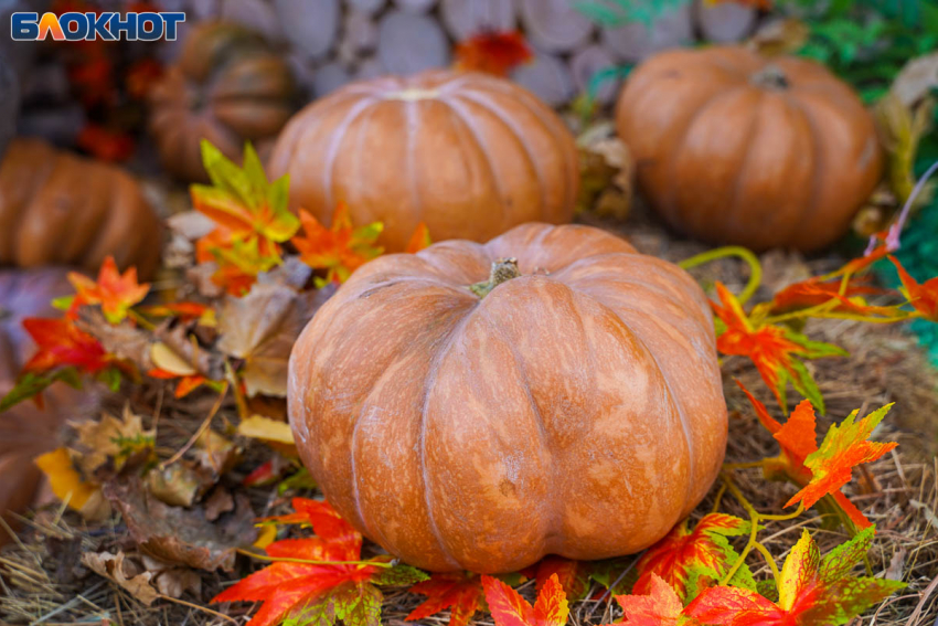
(1) Determine whether the fallen leaf seen at (694, 556) is located at a distance greater than 90 cm from the camera.
Solution: no
(2) depth from camera for the large orange pumpkin seen at (512, 400)
Measure in cm.
Solution: 69
(3) Tell me how far into the scene pixel (650, 367) sits, measured from the camera. Measure in cm.
Solution: 71
(4) camera to the artificial maple leaf seen at (799, 453) distance pls
Measure in cm.
Solution: 71
(5) Determine the distance from the artificial maple leaf seen at (799, 453) to the fallen leaf seen at (694, 556). Measure in cm.
Solution: 11
